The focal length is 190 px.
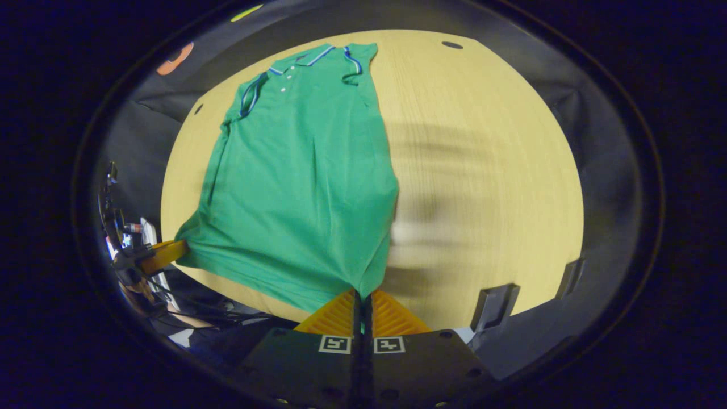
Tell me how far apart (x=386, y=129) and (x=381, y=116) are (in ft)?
0.09

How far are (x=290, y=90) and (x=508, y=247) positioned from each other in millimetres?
441

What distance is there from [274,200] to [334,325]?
0.19 m

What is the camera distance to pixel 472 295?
166 millimetres

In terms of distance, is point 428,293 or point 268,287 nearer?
point 428,293

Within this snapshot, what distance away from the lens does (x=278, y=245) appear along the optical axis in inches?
8.39

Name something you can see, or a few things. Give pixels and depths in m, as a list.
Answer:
- shirt (301, 182): 0.215 m

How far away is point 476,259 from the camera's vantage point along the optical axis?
0.557 ft

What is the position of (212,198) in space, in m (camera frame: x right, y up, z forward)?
(-0.288, 0.024, 0.250)

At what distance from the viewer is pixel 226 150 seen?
253 millimetres

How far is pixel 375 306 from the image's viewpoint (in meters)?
0.11

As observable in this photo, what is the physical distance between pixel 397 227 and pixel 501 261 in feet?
0.46

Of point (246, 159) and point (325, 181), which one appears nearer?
point (325, 181)

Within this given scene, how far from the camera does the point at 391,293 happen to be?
186mm

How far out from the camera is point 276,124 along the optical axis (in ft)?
0.78

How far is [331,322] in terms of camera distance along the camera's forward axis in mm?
85

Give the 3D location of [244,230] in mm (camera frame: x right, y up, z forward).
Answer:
(-181, -36, 228)

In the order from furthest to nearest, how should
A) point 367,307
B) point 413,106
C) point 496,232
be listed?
point 413,106
point 496,232
point 367,307
